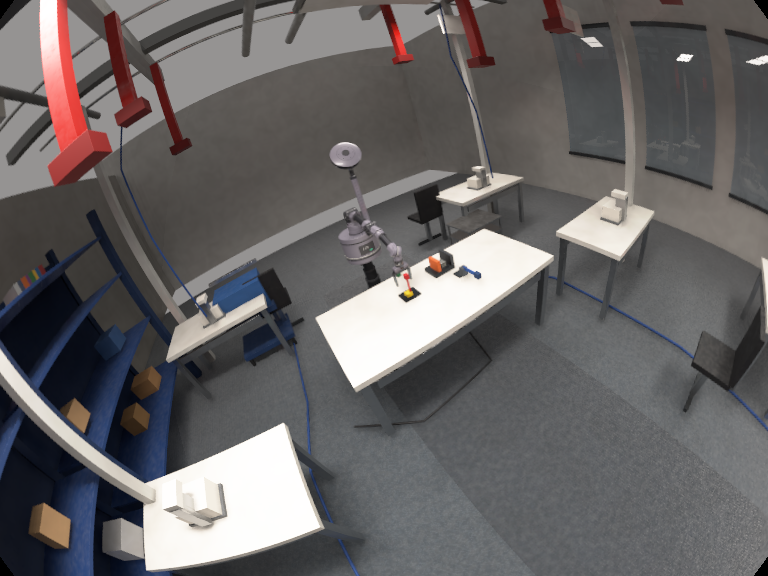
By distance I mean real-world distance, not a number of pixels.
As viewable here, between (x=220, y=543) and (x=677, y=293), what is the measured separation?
4556 mm

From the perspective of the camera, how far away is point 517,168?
5672mm

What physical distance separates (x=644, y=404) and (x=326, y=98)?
28.765ft

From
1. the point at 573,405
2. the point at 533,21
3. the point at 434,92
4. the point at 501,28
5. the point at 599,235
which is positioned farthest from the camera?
the point at 434,92

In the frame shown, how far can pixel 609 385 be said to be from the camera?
1693 mm

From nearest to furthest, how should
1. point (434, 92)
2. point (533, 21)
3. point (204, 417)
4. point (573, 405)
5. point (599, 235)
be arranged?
point (573, 405) < point (599, 235) < point (204, 417) < point (533, 21) < point (434, 92)

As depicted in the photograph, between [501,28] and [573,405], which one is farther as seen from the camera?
[501,28]

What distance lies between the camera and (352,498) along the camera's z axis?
5.387 feet

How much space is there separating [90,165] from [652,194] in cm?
630.3

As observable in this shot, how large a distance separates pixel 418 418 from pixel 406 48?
908.8 centimetres

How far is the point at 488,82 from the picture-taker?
488.2 cm

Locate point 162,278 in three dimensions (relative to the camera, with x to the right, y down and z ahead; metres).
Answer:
(-6.025, -0.258, 6.039)

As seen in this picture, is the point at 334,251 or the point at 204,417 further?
the point at 334,251

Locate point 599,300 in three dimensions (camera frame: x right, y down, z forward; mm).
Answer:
(2288, 133, 2392)

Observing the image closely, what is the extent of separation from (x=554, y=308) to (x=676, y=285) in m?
1.82

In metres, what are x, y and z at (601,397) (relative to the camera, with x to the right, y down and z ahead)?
(1.715, 0.864, 1.647)

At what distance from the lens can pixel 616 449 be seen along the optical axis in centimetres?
127.8

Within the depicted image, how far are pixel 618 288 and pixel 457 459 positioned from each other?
2575 mm

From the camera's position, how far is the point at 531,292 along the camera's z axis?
2.88 m

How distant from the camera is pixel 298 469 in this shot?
1193mm

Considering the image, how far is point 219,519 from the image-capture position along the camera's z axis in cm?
95.6

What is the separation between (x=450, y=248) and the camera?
2564 millimetres

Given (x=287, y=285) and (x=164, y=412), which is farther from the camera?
(x=287, y=285)
